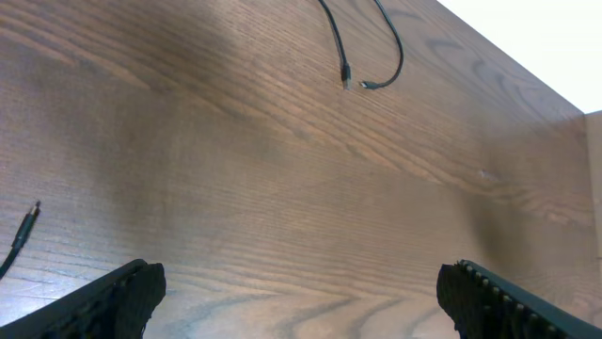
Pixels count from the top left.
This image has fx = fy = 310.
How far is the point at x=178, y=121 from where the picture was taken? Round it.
30 cm.
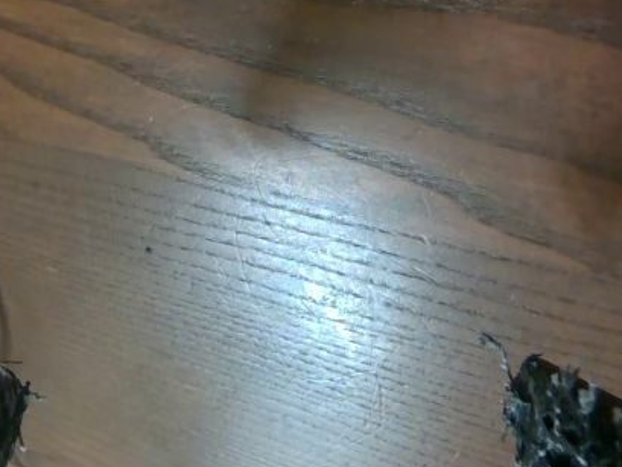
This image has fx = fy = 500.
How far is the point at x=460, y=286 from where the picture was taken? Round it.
14 cm.
